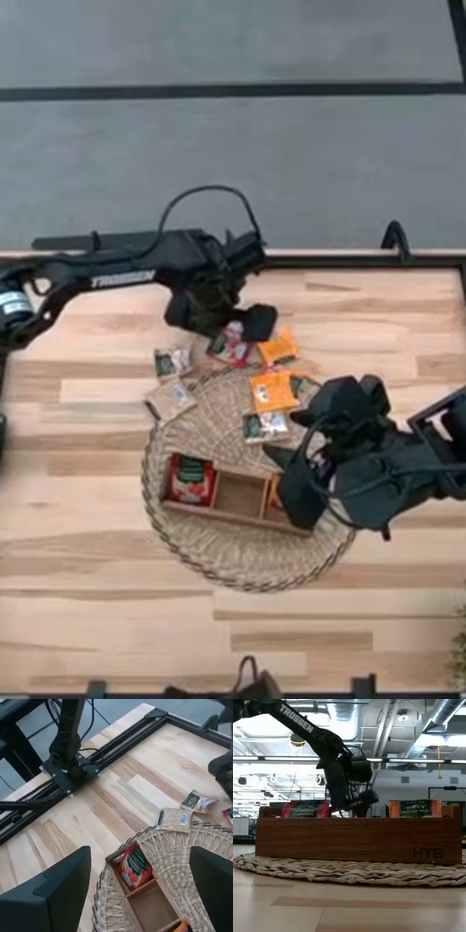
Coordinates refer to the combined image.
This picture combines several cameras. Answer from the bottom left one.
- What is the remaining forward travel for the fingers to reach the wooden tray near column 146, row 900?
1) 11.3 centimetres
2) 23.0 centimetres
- 2) 23.0 centimetres
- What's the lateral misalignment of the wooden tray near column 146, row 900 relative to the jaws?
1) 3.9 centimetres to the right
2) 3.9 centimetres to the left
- 1) 3.9 centimetres to the right
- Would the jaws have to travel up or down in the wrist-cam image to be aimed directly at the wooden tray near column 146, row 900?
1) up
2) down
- 2) down
